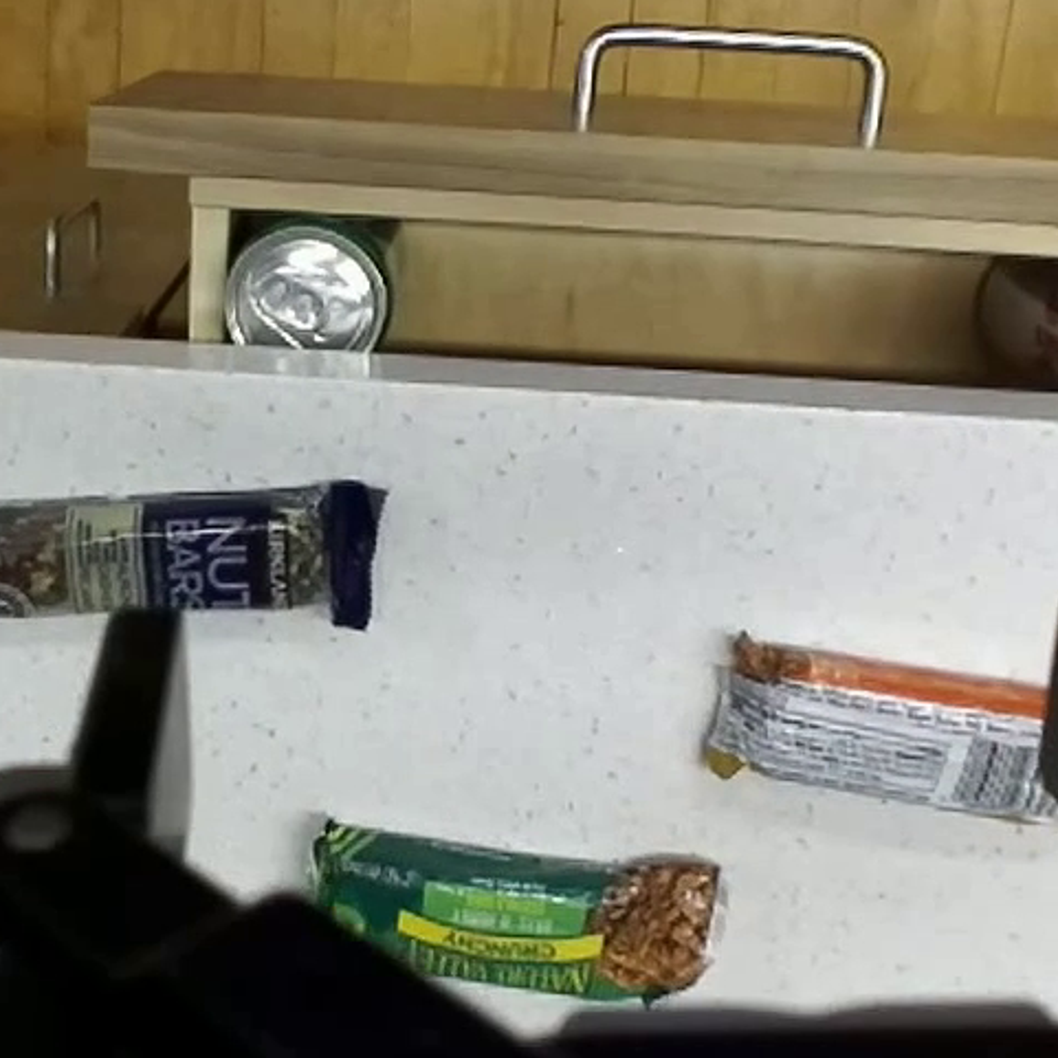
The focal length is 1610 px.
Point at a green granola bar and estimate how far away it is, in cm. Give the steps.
Pixel: (522, 907)
Opposite edges: (503, 985), (517, 852)
Apparent span = √((517 − 503)² + (985 − 852)²) = 134 px
Physical span ≈ 4.3 cm
Depth = focal length × physical span ÷ apparent span = 1610 × 4.3 ÷ 134 = 51.7 cm
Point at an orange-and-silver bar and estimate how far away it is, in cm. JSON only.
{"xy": [883, 733], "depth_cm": 48.7}
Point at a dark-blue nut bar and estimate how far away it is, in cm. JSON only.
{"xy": [124, 559], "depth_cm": 49.2}
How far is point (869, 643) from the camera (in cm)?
50.3
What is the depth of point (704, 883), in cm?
52.3
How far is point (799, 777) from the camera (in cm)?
49.9
